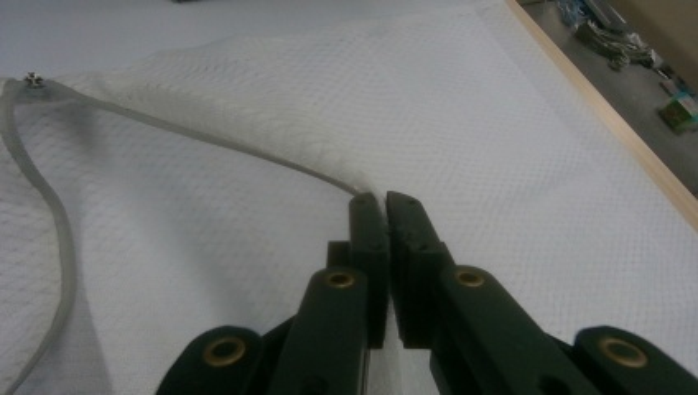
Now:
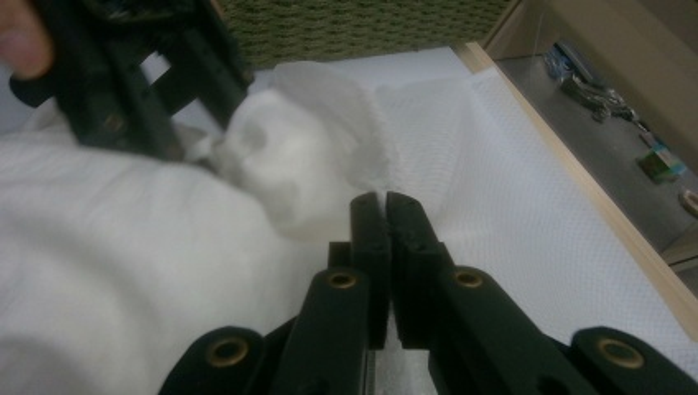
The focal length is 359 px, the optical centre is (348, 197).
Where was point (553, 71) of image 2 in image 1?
[567, 17]
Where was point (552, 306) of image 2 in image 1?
[585, 272]
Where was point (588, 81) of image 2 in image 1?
[605, 26]
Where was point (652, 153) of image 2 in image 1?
[674, 102]
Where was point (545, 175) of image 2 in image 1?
[573, 119]
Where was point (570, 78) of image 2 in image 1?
[585, 23]
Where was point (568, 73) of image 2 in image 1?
[583, 18]
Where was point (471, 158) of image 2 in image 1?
[485, 103]
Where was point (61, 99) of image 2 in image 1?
out of view
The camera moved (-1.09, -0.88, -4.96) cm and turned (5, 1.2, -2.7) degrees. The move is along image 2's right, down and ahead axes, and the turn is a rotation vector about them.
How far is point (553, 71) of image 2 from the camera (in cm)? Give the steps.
In image 1: (567, 17)
Lens distortion: small
Without the rotation = (567, 17) rotated by (-5, -1.2, 2.7) degrees = (556, 66)
Shift in y = 66 - 71 = -5 px, too small to triangulate
Depth by eye: about 198.3 cm
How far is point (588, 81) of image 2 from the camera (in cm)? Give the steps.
In image 1: (605, 26)
Lens distortion: small
Without the rotation = (605, 26) rotated by (-5, -1.2, 2.7) degrees = (592, 76)
Shift in y = 76 - 81 = -5 px, too small to triangulate
Depth by eye: about 191.7 cm
